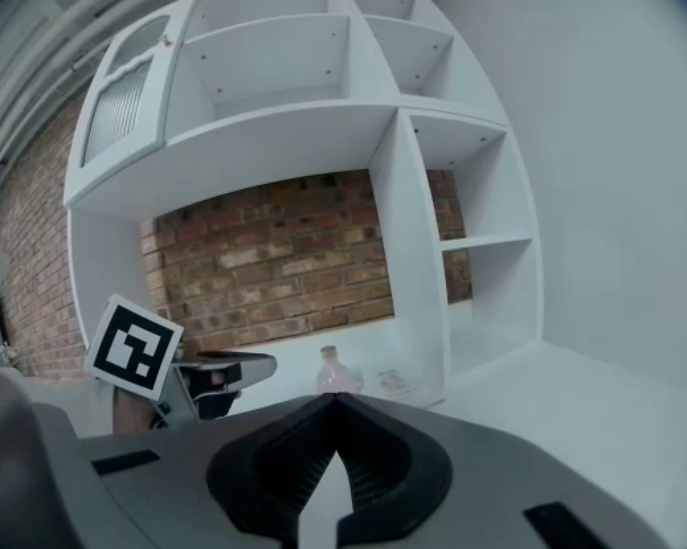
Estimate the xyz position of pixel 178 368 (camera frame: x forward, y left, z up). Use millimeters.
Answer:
(126, 137, -75)

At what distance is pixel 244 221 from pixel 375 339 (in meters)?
0.507

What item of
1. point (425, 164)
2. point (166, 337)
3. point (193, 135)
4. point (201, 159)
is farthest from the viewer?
point (425, 164)

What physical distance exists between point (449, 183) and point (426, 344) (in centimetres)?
58.0

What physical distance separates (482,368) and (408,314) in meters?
0.197

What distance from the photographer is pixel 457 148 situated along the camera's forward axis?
41.1 cm

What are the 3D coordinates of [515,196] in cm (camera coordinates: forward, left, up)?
(35.7, -38.4, 18.4)

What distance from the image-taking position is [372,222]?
59.8 centimetres

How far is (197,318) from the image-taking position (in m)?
0.539

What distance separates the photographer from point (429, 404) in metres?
0.274

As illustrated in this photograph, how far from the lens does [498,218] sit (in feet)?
1.376

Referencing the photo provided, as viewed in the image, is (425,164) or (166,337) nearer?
(166,337)

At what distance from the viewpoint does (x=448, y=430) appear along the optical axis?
57mm

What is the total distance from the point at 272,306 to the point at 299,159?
400mm

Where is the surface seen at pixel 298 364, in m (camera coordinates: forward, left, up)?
(0.506, 0.124, -0.245)

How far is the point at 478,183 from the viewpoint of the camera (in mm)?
454

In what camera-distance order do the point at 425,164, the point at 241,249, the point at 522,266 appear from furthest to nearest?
the point at 241,249 > the point at 425,164 > the point at 522,266

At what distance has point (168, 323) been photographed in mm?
131

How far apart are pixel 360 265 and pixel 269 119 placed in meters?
0.428

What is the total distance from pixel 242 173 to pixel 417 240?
0.410 meters

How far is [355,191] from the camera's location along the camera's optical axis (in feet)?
1.935

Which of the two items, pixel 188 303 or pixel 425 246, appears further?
pixel 188 303

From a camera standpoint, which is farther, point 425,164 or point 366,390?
point 425,164
